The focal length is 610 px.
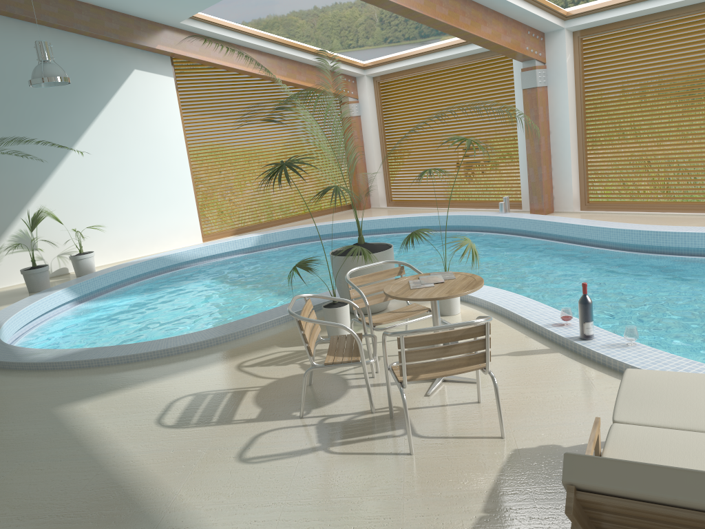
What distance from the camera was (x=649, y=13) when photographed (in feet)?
30.0

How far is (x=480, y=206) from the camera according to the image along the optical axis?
1245cm

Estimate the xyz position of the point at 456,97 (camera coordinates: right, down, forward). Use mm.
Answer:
(2148, -3461, 12658)

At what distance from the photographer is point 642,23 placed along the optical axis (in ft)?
30.4

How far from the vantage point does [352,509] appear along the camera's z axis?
3038 millimetres

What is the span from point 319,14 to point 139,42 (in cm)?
892

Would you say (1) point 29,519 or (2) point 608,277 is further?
(2) point 608,277

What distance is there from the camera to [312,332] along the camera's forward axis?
4.30 m

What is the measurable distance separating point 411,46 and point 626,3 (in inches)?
404

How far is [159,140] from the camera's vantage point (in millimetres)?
11658

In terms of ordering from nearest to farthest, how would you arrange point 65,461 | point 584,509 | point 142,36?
point 584,509, point 65,461, point 142,36

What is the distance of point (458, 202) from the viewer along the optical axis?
12.9 m

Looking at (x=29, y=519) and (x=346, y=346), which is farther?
(x=346, y=346)

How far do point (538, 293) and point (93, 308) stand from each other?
6400 millimetres

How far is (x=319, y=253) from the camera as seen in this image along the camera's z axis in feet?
36.7

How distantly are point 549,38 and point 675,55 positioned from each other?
198 centimetres

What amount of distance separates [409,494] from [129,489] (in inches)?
63.5

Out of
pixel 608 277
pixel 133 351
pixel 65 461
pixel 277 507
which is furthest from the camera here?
pixel 608 277

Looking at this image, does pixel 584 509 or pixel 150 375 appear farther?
pixel 150 375

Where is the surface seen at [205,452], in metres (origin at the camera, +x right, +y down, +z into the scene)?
(-0.91, 1.17, 3.79)

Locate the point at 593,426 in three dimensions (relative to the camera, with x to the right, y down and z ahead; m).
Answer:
(0.97, 0.65, 2.44)

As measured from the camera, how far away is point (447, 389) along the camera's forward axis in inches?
168

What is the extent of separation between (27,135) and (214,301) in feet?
15.3
